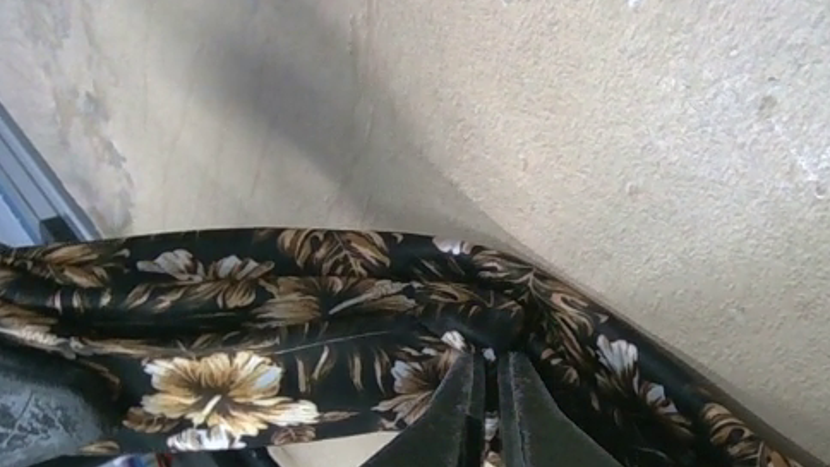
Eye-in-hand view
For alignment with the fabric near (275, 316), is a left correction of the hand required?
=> Yep.
